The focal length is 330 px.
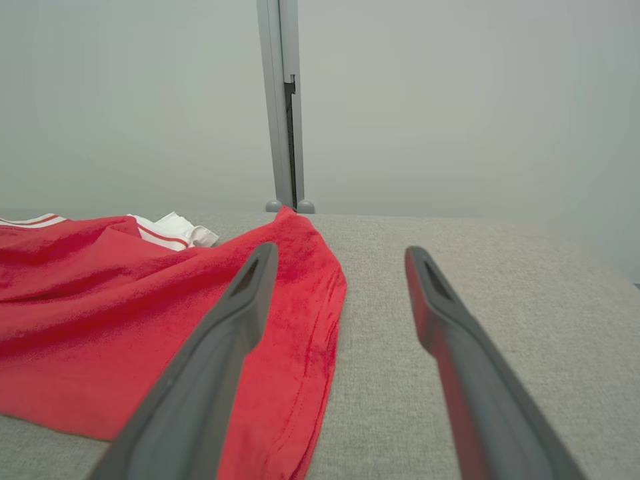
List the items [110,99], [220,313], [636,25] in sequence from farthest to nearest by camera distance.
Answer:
[110,99] → [636,25] → [220,313]

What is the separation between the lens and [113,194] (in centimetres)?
78.2

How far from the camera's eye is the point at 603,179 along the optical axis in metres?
0.618

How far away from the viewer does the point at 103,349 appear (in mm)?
240

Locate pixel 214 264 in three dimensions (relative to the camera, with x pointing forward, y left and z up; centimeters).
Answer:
(26.1, 8.2, -1.9)

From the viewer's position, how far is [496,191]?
2.192ft

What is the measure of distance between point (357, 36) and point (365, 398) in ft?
1.888

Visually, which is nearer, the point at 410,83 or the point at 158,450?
the point at 158,450

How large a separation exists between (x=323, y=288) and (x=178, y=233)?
187mm

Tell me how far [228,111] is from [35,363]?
53.7 cm

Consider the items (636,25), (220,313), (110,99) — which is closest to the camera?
(220,313)

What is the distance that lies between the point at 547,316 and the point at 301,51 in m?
0.562

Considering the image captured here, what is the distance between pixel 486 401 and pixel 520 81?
0.673 meters

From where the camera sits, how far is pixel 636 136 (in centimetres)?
56.5

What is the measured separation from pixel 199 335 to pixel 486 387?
6.1 centimetres

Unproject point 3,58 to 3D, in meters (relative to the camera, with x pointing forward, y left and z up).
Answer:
(0.642, 0.621, 0.355)

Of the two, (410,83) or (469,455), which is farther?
(410,83)

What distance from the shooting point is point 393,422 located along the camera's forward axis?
19.6cm

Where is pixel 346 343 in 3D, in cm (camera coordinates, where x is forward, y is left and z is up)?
(24.5, -2.0, -7.7)

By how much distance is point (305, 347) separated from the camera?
0.232 m

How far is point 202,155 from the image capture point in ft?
2.306

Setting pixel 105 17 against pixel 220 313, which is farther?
pixel 105 17

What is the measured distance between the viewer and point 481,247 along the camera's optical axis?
36.0cm
